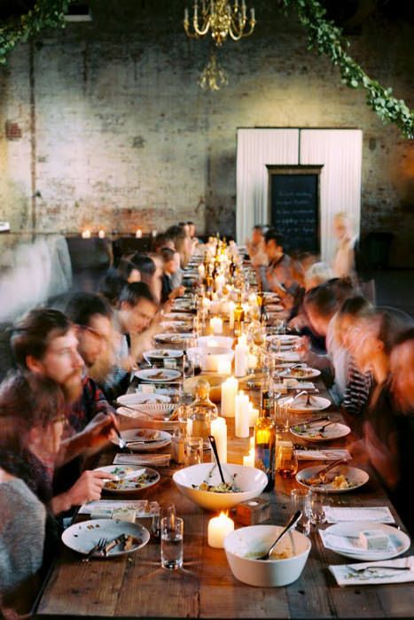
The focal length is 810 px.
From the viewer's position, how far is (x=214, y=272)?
25.3 ft

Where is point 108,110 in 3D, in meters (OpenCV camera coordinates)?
(-1.89, -3.84, 15.64)

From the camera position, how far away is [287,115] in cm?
1555

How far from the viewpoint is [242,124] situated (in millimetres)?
15555

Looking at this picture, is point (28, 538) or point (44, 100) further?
point (44, 100)

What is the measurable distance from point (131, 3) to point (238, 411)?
14.1 m

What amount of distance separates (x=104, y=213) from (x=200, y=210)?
188cm

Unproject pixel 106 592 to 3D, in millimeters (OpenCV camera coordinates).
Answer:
(-219, 618, 1776)

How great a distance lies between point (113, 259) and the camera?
14.5 meters

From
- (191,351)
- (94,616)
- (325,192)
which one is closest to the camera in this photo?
(94,616)

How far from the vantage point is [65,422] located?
301cm

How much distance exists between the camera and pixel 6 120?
51.6 ft

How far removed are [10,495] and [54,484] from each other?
2.66ft

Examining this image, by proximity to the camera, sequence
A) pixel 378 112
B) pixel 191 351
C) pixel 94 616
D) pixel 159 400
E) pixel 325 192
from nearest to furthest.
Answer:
pixel 94 616
pixel 159 400
pixel 191 351
pixel 378 112
pixel 325 192

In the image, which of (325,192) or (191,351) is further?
(325,192)

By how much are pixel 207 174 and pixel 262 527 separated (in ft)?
46.2

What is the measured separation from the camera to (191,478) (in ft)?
7.61

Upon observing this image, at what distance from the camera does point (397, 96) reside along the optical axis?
1577 cm

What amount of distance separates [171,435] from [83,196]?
43.6ft

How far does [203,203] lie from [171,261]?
7.69m

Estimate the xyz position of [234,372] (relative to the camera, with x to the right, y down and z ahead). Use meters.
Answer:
(0.14, 0.31, 4.10)

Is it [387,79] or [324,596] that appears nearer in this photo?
[324,596]

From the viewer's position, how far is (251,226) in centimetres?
1546
